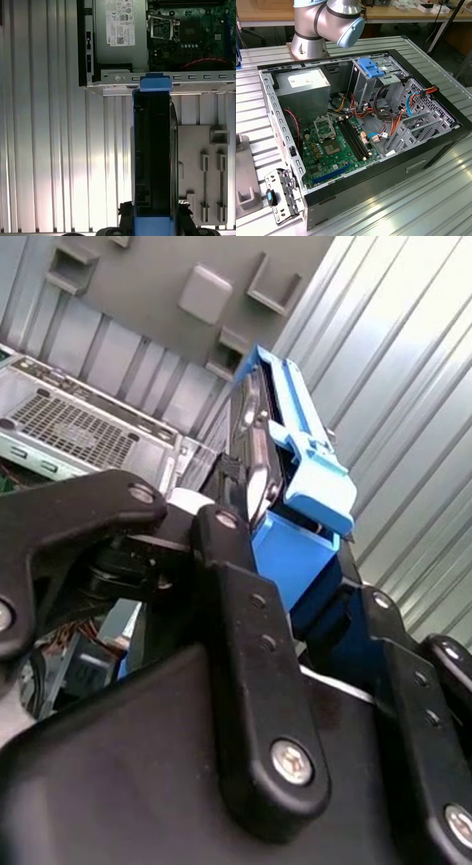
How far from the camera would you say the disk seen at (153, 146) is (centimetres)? 12.9 centimeters.
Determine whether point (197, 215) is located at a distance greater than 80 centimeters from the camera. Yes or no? No.
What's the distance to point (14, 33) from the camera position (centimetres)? 55.1 centimeters.
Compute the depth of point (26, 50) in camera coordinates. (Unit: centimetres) 54.9 centimeters.
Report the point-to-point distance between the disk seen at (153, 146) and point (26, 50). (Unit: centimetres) 49.8 centimeters.
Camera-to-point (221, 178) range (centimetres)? 49.7 centimeters.
